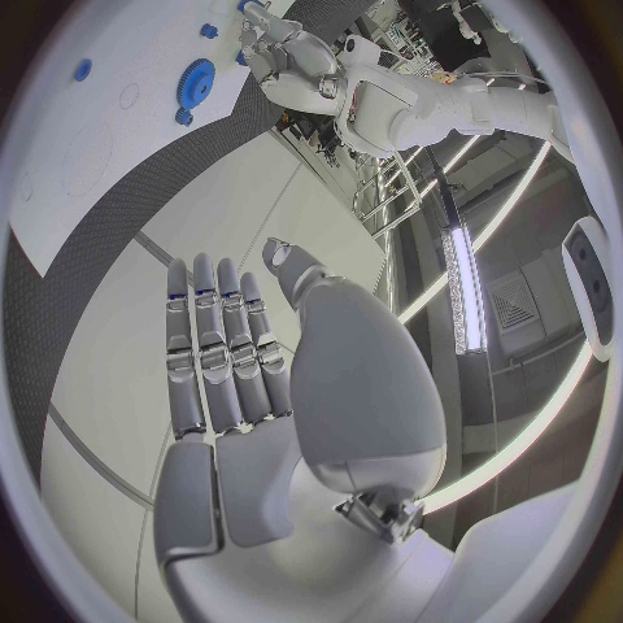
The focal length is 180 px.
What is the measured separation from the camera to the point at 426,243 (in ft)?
7.15

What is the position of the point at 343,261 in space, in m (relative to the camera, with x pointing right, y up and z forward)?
(0.311, 0.336, 1.423)

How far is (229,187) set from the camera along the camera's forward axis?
1.08 meters

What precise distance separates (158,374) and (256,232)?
3.445ft

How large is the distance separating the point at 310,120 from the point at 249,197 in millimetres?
1106

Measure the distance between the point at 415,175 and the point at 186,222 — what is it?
159.22 inches

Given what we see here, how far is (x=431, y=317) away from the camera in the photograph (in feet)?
6.64

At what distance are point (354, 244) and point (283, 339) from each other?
0.89 metres

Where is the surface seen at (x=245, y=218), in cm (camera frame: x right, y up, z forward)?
(-42.8, 53.2, 114.4)

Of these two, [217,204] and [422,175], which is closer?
[217,204]

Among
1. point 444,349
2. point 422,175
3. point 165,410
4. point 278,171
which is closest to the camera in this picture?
point 165,410

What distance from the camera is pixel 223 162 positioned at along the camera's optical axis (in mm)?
1055

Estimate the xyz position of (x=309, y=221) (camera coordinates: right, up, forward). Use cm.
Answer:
(2.8, 56.7, 130.6)

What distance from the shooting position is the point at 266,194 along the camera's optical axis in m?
1.19

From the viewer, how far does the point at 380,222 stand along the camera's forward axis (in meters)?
2.73

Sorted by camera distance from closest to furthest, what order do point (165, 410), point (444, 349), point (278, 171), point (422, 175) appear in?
point (165, 410) < point (278, 171) < point (444, 349) < point (422, 175)

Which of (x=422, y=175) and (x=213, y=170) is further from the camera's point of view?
(x=422, y=175)

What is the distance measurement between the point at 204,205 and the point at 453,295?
4.739ft

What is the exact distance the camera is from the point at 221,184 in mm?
1063

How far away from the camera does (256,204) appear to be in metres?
1.16

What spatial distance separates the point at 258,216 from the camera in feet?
3.86

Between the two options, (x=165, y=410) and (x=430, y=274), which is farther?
(x=430, y=274)

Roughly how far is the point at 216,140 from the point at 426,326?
2582 mm
